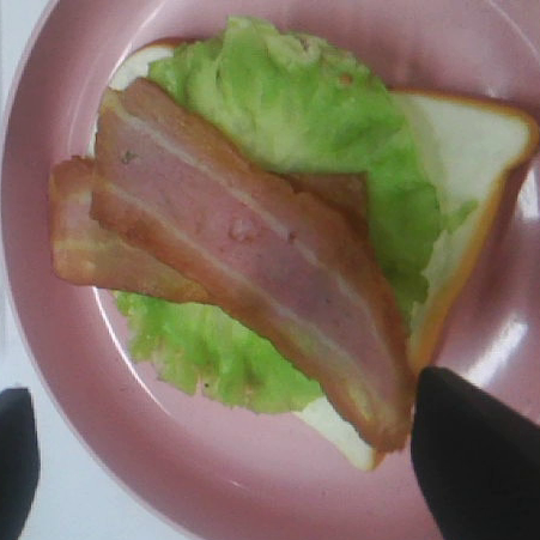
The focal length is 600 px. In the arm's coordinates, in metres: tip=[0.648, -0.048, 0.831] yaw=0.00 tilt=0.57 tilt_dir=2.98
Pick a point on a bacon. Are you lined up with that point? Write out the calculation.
Bacon: pixel (280, 260)
Where the gripper would land: (302, 343)
Offset right in the image ≈ -0.012 m
Offset up in the image ≈ 0.019 m
Image right, in the arm's axes = (cos(yaw), sin(yaw)) = (cos(0.00), sin(0.00)) = (1.000, 0.000)
Image up, in the arm's axes = (-sin(yaw), cos(yaw)) = (0.000, 1.000)
Move = offset right × image right + offset up × image up = -0.012 × (1.000, 0.000) + 0.019 × (0.000, 1.000) = (-0.012, 0.019) m
New position = tip + move = (0.648, -0.048) + (-0.012, 0.019) = (0.636, -0.029) m
Length of the move = √((-0.012)² + 0.019²) = 0.022 m
Lined up (within 0.02 m)? 0.022 ≥ 0.02, so no
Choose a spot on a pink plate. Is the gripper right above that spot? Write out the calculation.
Pink plate: pixel (249, 481)
Where the gripper would land: (302, 343)
Offset right in the image ≈ -0.027 m
Offset up in the image ≈ -0.068 m
Image right, in the arm's axes = (cos(yaw), sin(yaw)) = (cos(0.00), sin(0.00)) = (1.000, 0.000)
Image up, in the arm's axes = (-sin(yaw), cos(yaw)) = (0.000, 1.000)
Move = offset right × image right + offset up × image up = -0.027 × (1.000, 0.000) + (-0.068) × (0.000, 1.000) = (-0.027, -0.068) m
New position = tip + move = (0.648, -0.048) + (-0.027, -0.068) = (0.621, -0.116) m
Length of the move = √((-0.027)² + (-0.068)²) = 0.073 m
Lined up (within 0.02 m)? 0.073 ≥ 0.02, so no
